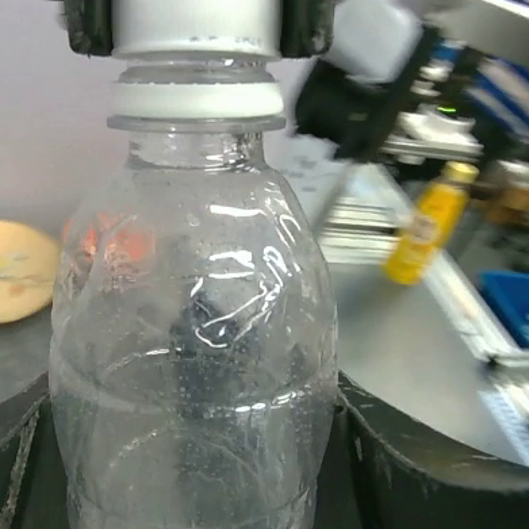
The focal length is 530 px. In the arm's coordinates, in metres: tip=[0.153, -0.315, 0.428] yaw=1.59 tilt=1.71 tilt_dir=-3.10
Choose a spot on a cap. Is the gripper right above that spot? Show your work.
Cap: at (194, 7)
Where the gripper would land: below the image
Offset right in the image ~ -0.016 m
Offset up in the image ~ -0.016 m, after correcting for the viewing angle (in raw pixels, the point is above the landing spot)
Image right, in the arm's axes = (cos(yaw), sin(yaw)) = (cos(1.59), sin(1.59)) = (-0.019, 1.000)
Image up, in the arm's axes = (-sin(yaw), cos(yaw)) = (-1.000, -0.019)
Move = offset right * image right + offset up * image up = -0.016 * (-0.019, 1.000) + (-0.016) * (-1.000, -0.019) = (0.016, -0.016) m
New position = tip + move = (0.153, -0.315) + (0.016, -0.016) = (0.169, -0.331) m
Length of the move = sqrt(0.016**2 + (-0.016)**2) = 0.023 m
Lined up (within 0.02 m)? 0.023 >= 0.02, so no
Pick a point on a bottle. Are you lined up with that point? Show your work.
Bottle: at (194, 365)
Where the gripper would land: below the image
Offset right in the image ~ -0.009 m
Offset up in the image ~ -0.045 m, after correcting for the viewing angle (in raw pixels, the point is above the landing spot)
Image right, in the arm's axes = (cos(yaw), sin(yaw)) = (cos(1.59), sin(1.59)) = (-0.019, 1.000)
Image up, in the arm's axes = (-sin(yaw), cos(yaw)) = (-1.000, -0.019)
Move = offset right * image right + offset up * image up = -0.009 * (-0.019, 1.000) + (-0.045) * (-1.000, -0.019) = (0.045, -0.008) m
New position = tip + move = (0.153, -0.315) + (0.045, -0.008) = (0.198, -0.323) m
Length of the move = sqrt(0.045**2 + (-0.008)**2) = 0.046 m
Lined up (within 0.02 m)? 0.046 >= 0.02, so no
